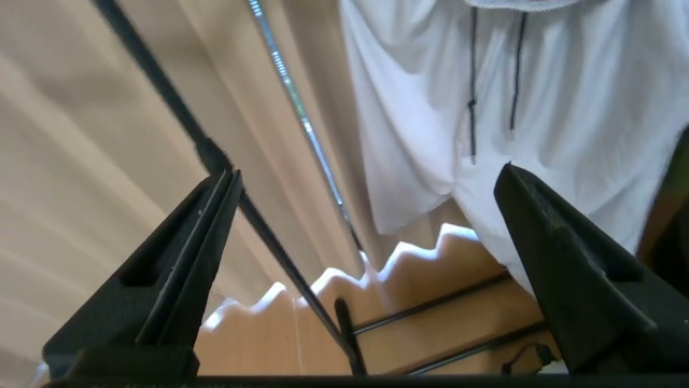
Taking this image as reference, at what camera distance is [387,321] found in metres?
1.088

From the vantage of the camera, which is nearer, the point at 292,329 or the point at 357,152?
the point at 357,152

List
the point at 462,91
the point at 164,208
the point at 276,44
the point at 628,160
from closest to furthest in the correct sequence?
the point at 628,160, the point at 462,91, the point at 276,44, the point at 164,208

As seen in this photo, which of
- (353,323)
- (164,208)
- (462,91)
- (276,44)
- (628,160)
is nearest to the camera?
(628,160)

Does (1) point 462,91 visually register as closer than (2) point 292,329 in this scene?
Yes

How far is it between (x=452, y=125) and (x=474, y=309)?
710mm

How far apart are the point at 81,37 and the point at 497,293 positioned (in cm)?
115.4

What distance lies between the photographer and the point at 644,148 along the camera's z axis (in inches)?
13.74

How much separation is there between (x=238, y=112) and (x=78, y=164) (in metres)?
0.355

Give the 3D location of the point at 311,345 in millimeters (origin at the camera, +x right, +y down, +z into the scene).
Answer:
(-95, 474, 1098)

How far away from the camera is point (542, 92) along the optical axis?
408mm

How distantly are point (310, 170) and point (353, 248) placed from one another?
360 millimetres

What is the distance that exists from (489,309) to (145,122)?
3.322 feet

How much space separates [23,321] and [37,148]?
743 millimetres

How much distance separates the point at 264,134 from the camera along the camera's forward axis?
792 mm

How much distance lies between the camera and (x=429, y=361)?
990 mm

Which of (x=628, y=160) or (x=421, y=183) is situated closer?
(x=628, y=160)

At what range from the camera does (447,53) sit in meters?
0.465

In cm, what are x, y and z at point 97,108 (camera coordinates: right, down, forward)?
(-44.7, -15.7, 63.7)

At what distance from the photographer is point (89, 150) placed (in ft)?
2.249

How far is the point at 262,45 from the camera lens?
612mm

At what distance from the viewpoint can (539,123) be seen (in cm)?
43.9

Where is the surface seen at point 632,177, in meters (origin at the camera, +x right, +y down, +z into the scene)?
(0.314, -0.018, 0.376)
